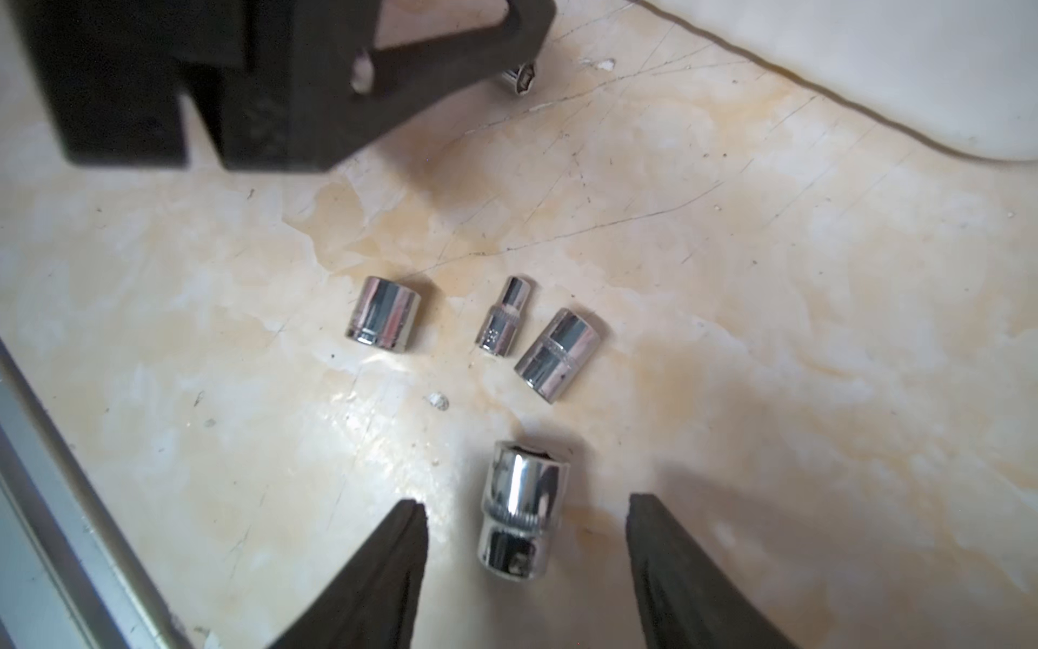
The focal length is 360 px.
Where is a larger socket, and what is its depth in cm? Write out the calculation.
Position in the image: (523, 510)
Endpoints: (481, 503), (555, 522)
Span in pixels = sqrt((555 - 481)^2 + (522 - 503)^2) = 76 px
Real span ≈ 2.2 cm
Depth = focal length * real span / span in pixels = 360 * 2.2 / 76 = 10.4 cm
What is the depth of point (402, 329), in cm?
12.4
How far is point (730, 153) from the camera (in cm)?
13.9
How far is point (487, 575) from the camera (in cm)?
11.5
